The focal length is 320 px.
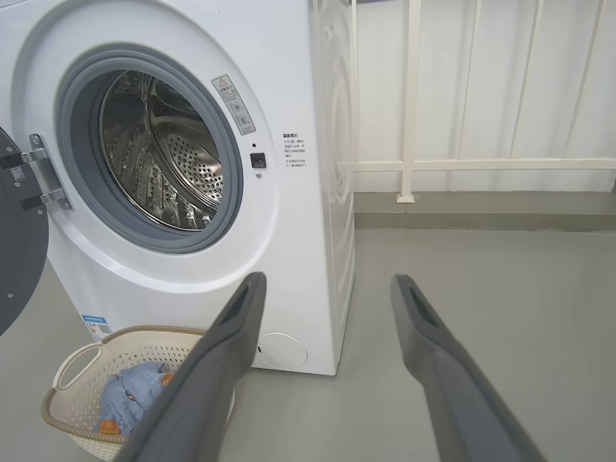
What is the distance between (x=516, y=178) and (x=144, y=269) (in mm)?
1355

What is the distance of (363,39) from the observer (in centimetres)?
108.1

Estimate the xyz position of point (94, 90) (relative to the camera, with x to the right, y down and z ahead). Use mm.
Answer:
(-339, -223, 499)

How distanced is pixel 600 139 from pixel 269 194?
125.5 cm

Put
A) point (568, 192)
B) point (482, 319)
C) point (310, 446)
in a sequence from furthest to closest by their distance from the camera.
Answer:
point (568, 192) > point (482, 319) > point (310, 446)

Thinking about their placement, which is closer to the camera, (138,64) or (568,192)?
(138,64)

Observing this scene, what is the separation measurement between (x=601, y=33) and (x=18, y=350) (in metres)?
1.89

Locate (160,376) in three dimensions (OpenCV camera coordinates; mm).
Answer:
(-273, 269, 589)

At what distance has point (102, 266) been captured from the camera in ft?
2.03

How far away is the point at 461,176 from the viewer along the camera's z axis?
4.273ft

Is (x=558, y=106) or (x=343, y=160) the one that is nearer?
(x=343, y=160)

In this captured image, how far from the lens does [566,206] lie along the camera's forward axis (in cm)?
113.3

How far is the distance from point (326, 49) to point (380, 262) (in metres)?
0.72

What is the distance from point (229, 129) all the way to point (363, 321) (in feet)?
1.82

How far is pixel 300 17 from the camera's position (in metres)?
0.35

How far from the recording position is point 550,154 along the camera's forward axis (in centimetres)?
110.5

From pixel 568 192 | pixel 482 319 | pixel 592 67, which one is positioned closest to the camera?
pixel 482 319

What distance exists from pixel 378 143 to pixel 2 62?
3.502ft

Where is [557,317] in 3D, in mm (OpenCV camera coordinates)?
(594, 207, 728)

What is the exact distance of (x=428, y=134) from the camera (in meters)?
1.19

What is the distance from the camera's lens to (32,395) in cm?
67.5

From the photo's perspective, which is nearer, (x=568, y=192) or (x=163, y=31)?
(x=163, y=31)

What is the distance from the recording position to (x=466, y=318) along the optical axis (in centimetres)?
76.3
